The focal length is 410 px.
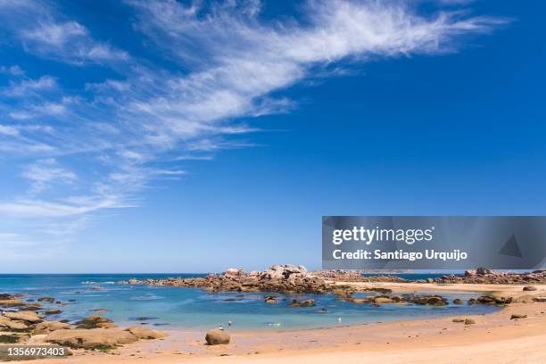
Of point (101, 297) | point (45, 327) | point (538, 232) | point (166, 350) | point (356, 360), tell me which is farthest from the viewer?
point (101, 297)

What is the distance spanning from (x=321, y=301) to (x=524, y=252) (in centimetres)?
3139

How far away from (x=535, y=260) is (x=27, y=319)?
66.1 m

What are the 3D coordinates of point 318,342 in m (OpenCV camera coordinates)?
(2.81, 9.79, 25.14)

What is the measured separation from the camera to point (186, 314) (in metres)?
42.5

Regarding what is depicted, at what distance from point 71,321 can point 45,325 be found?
7474 millimetres

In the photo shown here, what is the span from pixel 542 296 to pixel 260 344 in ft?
145

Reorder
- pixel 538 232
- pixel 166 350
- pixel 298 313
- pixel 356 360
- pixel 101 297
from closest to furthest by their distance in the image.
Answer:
pixel 356 360 → pixel 166 350 → pixel 298 313 → pixel 538 232 → pixel 101 297

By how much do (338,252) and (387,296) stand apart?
446 inches

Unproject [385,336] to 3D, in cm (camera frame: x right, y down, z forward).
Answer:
(726, 996, 2644)

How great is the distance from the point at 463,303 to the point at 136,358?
43270mm

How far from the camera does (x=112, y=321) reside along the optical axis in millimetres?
36031

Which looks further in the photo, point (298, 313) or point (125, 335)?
point (298, 313)

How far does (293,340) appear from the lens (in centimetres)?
2614

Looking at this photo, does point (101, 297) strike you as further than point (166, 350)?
Yes

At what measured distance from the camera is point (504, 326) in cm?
2830

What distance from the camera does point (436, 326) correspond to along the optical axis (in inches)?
1230

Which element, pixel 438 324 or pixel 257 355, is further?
pixel 438 324

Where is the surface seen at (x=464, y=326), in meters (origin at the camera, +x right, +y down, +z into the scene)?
(13.97, 10.58, 30.00)

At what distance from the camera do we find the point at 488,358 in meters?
16.5

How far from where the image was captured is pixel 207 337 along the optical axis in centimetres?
2458

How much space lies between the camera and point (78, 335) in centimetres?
2316

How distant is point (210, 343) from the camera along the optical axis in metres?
24.4
